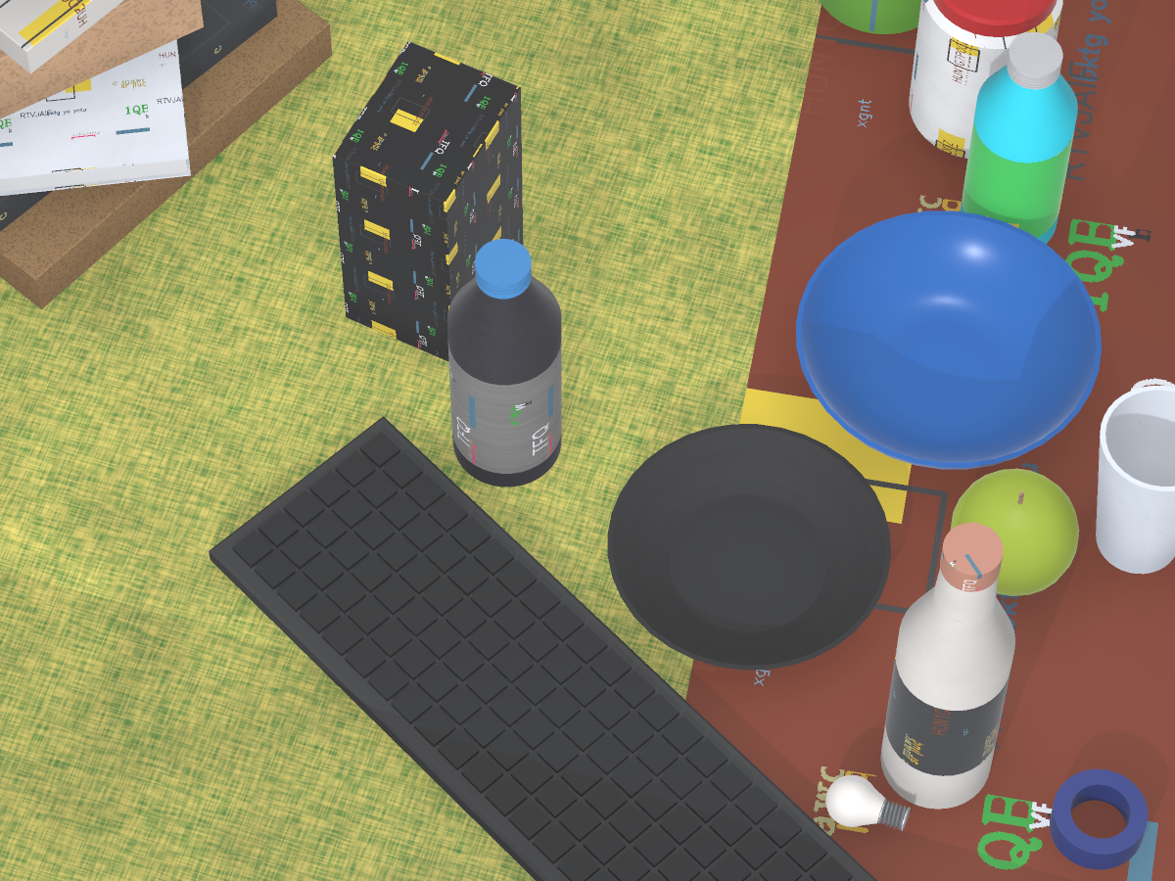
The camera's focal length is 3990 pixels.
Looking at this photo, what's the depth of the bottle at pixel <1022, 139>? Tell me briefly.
Its depth is about 2.25 m.

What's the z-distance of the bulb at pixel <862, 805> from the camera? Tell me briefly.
Approximately 2.13 m.

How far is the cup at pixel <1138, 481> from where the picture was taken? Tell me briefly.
2.14 m.

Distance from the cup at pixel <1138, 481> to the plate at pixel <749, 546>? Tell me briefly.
Estimated: 0.23 m.

